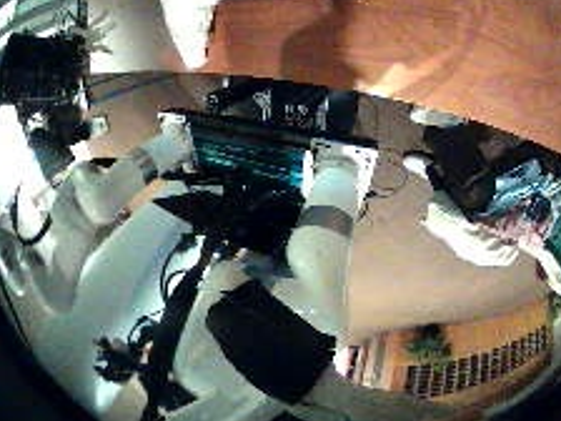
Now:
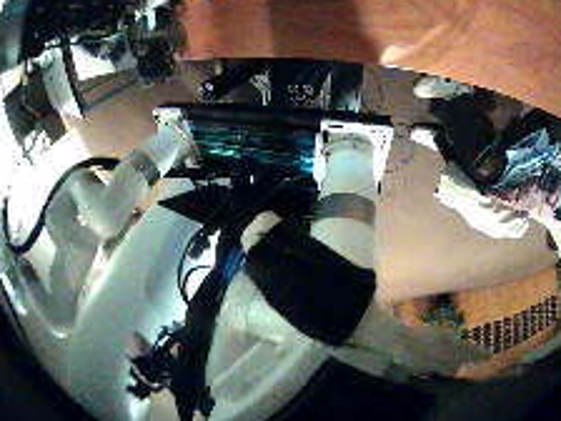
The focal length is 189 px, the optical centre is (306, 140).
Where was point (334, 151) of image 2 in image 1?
[321, 168]
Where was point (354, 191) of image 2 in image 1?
[334, 204]
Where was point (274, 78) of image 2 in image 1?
[273, 97]
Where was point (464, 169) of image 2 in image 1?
[452, 197]
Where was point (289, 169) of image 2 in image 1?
[278, 182]
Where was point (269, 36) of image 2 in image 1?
[271, 59]
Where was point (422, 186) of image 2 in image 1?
[409, 214]
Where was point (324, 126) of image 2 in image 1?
[313, 144]
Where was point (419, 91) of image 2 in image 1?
[413, 120]
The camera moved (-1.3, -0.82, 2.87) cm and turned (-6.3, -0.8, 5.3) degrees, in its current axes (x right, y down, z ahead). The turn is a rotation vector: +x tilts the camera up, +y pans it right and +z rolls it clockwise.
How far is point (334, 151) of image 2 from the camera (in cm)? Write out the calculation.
In image 1: (321, 168)
Lens distortion: small
With the camera's turn undone = (321, 168) rotated by (6.3, 0.8, -5.3) degrees = (325, 145)
Shift in x = 325 − 334 = -9 px, too small to triangulate
Depth ≈ 34.6 cm
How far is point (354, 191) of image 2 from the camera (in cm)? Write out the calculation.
In image 1: (334, 204)
Lens distortion: small
With the camera's turn undone = (334, 204) rotated by (6.3, 0.8, -5.3) degrees = (341, 179)
Shift in x = 341 − 354 = -13 px
Pixels from centre = 341 − 306 = 35 px
Depth = (focal length × move right − pixels from centre × move ahead) / shift = (189 × (-1.3) − 35 × 2.87) / (-13) = (-245.7 − 100.45) / (-13) = -346.15 / (-13) = 26.6 cm
